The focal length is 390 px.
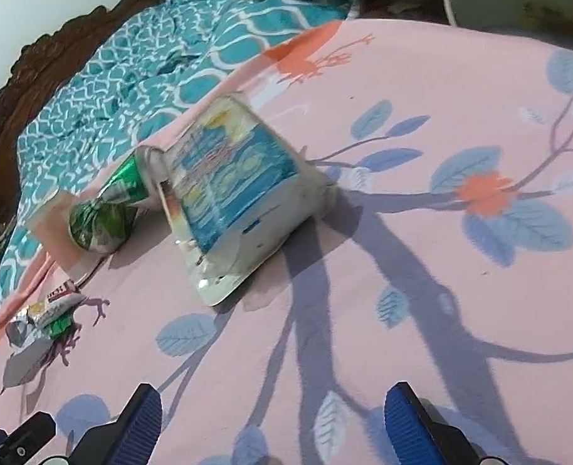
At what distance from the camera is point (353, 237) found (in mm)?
178

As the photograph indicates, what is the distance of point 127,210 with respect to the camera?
329 mm

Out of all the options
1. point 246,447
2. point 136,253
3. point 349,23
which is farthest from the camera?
point 349,23

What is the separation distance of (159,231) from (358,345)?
0.217 m

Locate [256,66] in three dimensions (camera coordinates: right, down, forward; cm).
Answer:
(-3.6, -22.0, 47.3)

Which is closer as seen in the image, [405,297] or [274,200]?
[405,297]

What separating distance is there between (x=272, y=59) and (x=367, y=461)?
1.559 ft

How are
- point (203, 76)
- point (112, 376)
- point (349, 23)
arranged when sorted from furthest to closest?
point (203, 76), point (349, 23), point (112, 376)

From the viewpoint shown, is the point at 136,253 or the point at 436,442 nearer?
the point at 436,442

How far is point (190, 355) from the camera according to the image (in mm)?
185

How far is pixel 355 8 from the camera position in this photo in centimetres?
57.2

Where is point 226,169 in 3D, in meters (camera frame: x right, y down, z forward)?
(-0.030, -0.032, 0.191)

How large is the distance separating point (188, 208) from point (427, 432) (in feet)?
0.497

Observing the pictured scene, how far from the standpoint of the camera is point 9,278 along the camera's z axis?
57.6 cm

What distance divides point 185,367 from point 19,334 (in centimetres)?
25.5

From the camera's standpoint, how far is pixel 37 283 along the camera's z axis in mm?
477

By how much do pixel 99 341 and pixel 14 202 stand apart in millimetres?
2124

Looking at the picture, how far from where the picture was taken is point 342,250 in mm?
176

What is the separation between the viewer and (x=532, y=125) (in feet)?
0.534

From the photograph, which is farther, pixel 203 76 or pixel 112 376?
pixel 203 76

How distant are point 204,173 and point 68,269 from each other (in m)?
0.221

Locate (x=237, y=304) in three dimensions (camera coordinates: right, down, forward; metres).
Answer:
(-0.024, 0.036, 0.190)

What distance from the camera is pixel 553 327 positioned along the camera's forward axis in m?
0.102
